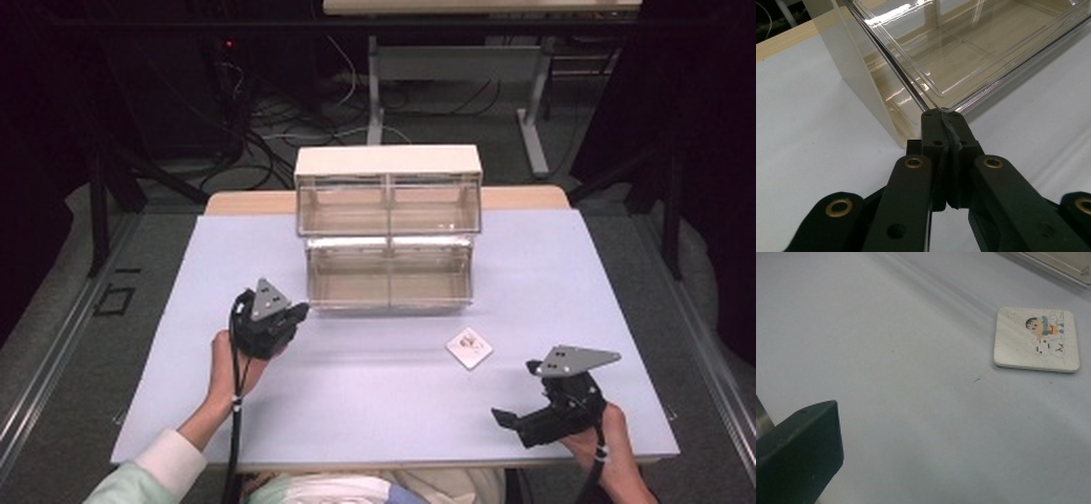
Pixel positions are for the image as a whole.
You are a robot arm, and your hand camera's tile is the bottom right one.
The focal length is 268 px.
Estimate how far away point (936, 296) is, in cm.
23.0
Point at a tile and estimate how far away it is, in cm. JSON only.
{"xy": [1036, 338], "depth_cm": 19.3}
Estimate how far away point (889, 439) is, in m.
0.165
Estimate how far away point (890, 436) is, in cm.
16.6
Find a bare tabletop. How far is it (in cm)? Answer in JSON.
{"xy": [922, 430], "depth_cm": 16.7}
